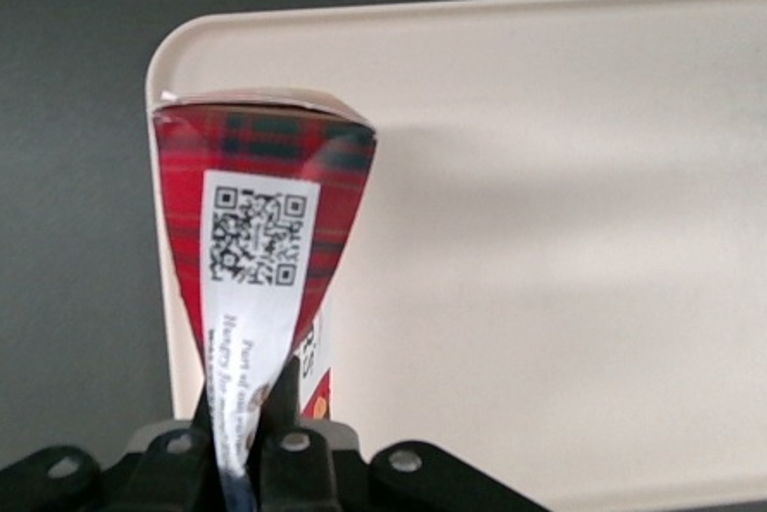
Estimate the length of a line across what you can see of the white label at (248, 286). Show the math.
True size ≈ 5.2 cm
Opposite edges: (227, 470), (262, 176)
Apparent size = √((262 − 227)² + (470 − 176)²) = 296 px
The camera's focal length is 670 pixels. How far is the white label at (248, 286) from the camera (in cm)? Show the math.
Distance = focal length × true size / apparent size = 670 × 5.2 / 296 = 11.8 cm
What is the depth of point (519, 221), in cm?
33.7
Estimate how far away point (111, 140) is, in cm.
32.4
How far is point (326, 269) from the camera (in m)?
0.11
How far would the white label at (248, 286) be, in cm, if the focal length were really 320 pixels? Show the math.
Distance = focal length × true size / apparent size = 320 × 5.2 / 296 = 5.6 cm
